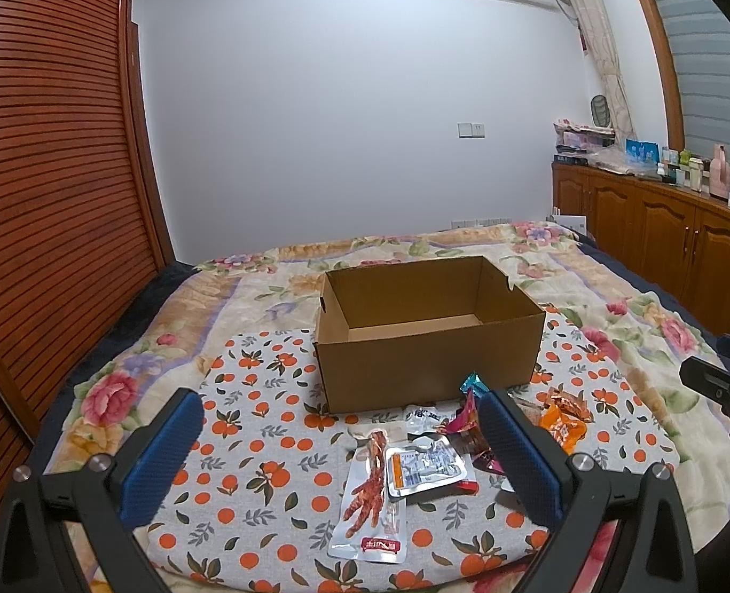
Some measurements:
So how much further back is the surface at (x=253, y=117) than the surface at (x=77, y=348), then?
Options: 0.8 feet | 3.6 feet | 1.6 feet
3.6 feet
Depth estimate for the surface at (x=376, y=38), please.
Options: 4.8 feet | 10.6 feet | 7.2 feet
4.8 feet
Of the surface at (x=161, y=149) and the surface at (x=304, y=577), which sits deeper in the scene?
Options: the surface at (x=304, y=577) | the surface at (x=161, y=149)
the surface at (x=161, y=149)
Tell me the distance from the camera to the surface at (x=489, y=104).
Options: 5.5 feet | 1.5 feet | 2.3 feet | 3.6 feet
5.5 feet
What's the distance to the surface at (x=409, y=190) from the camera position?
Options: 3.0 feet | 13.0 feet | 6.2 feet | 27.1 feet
6.2 feet
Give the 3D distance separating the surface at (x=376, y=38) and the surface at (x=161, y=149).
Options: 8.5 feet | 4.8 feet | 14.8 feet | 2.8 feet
4.8 feet
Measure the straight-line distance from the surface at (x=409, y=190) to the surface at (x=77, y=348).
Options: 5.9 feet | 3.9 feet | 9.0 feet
5.9 feet
